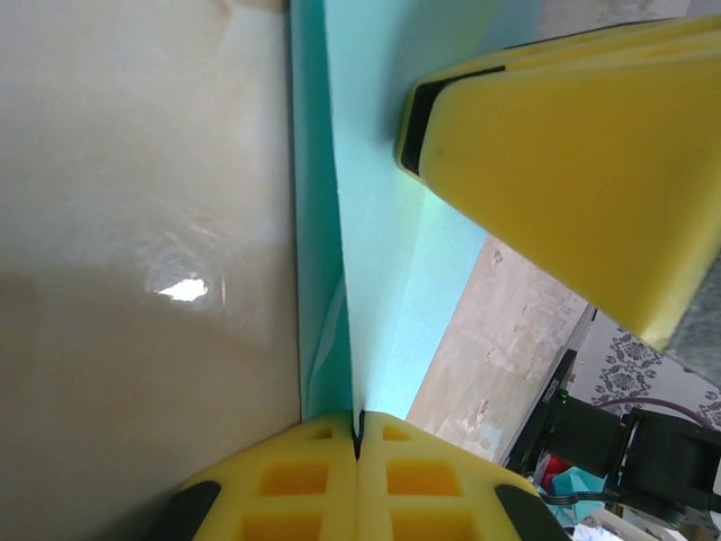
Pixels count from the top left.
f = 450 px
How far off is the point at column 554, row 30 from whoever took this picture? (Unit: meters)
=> 0.132
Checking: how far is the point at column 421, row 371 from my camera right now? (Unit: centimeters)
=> 12.9
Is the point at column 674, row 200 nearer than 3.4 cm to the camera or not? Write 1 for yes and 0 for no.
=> 0
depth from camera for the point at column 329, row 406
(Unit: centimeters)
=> 8.9
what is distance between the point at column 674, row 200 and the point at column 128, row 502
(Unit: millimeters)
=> 75
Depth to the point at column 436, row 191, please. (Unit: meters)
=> 0.067
